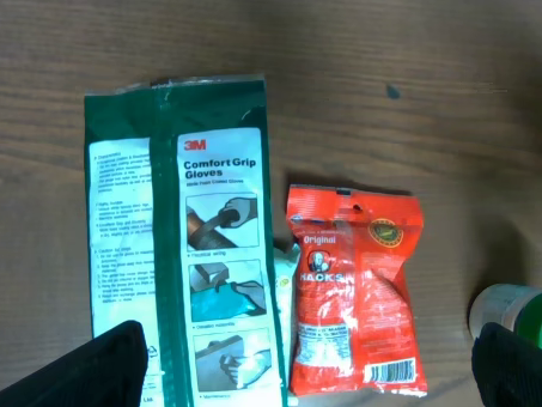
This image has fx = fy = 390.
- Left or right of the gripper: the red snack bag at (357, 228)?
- Right, that's it.
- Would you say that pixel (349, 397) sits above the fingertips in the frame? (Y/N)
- N.
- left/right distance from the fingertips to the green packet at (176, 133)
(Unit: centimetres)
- It comes to 9.6 cm to the left.
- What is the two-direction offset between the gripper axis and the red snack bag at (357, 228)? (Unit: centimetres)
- Move the gripper 3.8 cm to the right and 7.5 cm down.
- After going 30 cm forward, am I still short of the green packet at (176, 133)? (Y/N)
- N.
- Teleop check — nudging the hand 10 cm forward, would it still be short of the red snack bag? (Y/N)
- Y.
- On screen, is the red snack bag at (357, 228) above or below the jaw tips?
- The red snack bag at (357, 228) appears above the jaw tips in the camera image.
